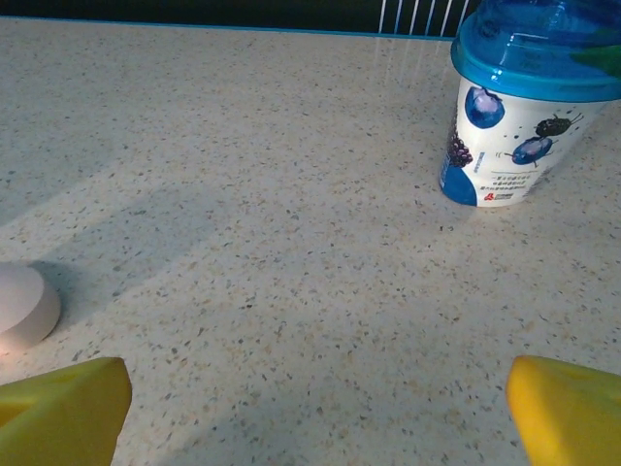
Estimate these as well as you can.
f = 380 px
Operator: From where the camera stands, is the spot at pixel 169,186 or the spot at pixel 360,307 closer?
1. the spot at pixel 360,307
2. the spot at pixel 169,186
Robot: 1
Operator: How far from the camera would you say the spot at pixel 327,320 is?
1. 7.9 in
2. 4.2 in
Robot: 1
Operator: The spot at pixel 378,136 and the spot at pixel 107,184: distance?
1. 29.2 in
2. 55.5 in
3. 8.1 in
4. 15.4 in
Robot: 3
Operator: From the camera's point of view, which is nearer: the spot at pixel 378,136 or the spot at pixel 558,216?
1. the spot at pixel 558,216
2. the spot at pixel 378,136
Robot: 1
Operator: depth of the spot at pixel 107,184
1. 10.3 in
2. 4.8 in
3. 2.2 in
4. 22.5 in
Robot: 1
